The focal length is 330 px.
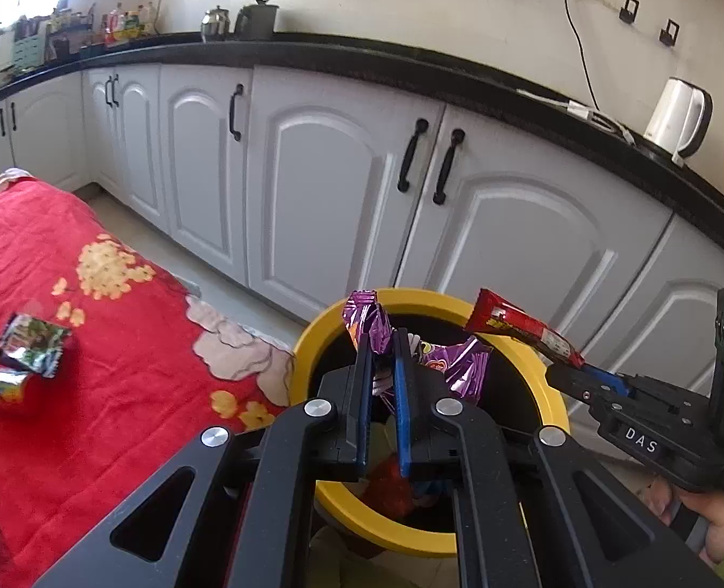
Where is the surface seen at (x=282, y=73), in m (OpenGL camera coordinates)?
(-0.152, 0.396, -0.491)

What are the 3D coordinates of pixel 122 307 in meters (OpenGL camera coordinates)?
(-0.180, -0.014, -0.201)

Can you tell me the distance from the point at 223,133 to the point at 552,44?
2.989 ft

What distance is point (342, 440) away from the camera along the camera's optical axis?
0.074 metres

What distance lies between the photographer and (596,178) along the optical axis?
357mm

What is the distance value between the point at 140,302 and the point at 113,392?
0.075 metres

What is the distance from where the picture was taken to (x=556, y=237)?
1.428ft

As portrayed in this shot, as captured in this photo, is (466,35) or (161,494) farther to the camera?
(466,35)

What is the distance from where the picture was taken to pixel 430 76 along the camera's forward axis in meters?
0.376

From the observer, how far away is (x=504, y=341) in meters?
0.342

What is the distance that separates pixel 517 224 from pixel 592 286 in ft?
0.557

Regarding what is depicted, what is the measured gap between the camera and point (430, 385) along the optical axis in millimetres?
93

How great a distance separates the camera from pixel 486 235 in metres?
0.493

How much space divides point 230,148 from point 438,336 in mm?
601

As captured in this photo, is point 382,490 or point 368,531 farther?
point 382,490

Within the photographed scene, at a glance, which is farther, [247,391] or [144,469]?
[247,391]

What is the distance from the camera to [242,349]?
8.41 inches
